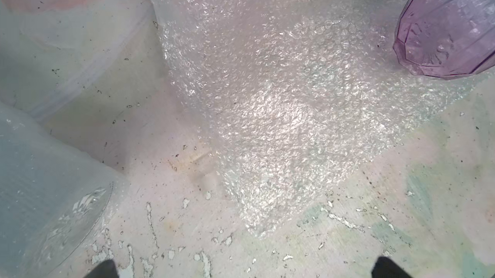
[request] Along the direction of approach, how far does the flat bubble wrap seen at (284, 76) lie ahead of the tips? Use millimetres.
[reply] Approximately 209 mm.
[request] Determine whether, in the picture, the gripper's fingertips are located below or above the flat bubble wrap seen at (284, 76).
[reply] Below.
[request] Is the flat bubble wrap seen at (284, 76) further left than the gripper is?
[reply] No.
